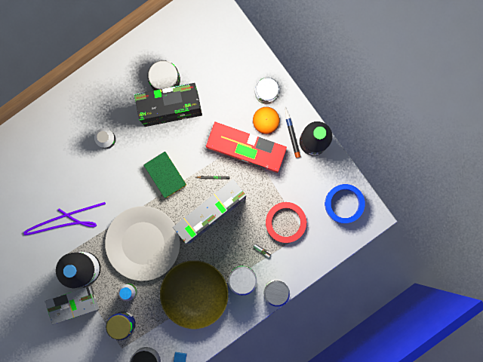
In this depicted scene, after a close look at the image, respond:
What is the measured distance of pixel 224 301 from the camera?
3.598 m

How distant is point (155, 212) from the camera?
3625mm

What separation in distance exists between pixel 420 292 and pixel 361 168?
541mm

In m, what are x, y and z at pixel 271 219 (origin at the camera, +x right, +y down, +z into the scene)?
(0.078, 0.100, 3.618)

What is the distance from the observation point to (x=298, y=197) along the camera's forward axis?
3645 mm

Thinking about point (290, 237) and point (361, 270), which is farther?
point (361, 270)

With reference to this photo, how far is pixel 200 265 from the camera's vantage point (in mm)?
3606

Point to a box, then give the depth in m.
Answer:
(72, 305), 3.556 m

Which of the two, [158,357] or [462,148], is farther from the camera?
[462,148]

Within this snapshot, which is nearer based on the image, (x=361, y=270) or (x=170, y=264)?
(x=170, y=264)

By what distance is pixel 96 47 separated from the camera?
355.8cm

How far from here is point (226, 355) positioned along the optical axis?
14.676 ft

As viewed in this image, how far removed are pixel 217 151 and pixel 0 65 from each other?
1172 millimetres

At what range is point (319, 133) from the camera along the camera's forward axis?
3350 mm

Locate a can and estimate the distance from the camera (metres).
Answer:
(276,292), 3.513 metres

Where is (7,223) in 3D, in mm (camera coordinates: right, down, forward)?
(-618, 112, 3643)

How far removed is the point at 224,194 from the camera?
10.965ft

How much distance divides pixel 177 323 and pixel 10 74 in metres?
1.312

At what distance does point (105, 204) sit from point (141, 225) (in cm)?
11.2
